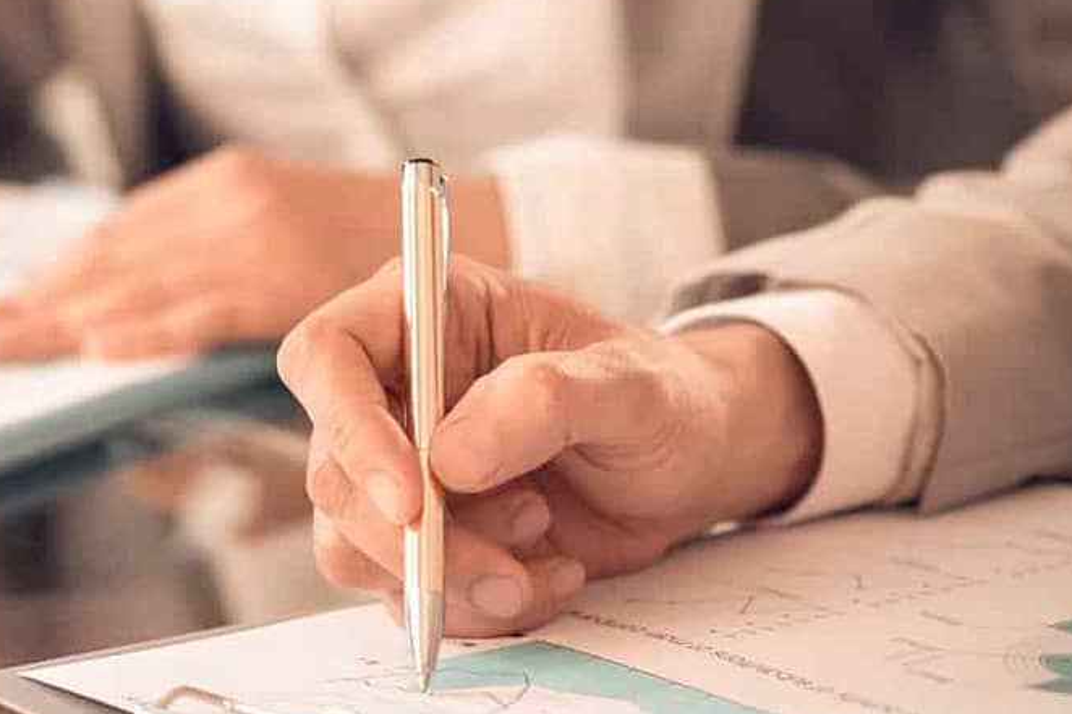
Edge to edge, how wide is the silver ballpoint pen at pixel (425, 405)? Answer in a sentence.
My estimate is 0.4 inches.
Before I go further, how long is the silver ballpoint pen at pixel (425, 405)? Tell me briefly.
Roughly 4.7 inches.
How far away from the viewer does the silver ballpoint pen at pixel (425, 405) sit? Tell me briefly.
33.7 inches, roughly.
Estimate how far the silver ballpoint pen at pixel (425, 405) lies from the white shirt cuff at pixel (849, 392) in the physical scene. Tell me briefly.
approx 5.6 inches
